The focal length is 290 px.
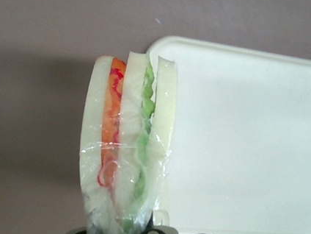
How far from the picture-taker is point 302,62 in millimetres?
347

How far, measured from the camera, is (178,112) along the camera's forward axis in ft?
1.135

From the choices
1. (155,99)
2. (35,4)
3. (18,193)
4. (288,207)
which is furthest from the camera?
(288,207)

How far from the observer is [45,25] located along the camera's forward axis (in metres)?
0.310

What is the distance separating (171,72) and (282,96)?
235mm

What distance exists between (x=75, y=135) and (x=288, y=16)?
0.953 feet

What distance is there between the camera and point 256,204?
1.285 ft

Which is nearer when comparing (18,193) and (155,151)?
(155,151)

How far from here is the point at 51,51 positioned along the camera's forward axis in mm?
317

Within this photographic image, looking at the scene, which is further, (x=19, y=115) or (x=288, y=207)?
(x=288, y=207)

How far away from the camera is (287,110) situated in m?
0.360

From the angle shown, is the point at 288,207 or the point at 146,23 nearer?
the point at 146,23

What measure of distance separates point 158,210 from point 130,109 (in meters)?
0.271

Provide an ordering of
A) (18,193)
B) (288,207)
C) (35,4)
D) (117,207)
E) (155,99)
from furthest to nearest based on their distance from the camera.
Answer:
(288,207), (18,193), (35,4), (155,99), (117,207)

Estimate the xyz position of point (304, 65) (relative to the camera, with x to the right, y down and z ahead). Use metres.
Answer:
(0.187, -0.064, 0.348)

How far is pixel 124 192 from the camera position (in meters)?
0.123

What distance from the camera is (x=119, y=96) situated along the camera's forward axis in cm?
15.1

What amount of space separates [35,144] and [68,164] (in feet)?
0.150

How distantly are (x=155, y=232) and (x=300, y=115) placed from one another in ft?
1.030

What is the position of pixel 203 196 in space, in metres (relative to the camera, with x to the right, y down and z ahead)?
(0.064, 0.107, 0.380)

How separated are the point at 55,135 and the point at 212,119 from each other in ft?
0.626

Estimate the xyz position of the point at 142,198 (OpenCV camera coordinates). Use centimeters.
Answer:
(-0.6, 3.6, 12.5)

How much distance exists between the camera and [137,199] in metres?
0.124
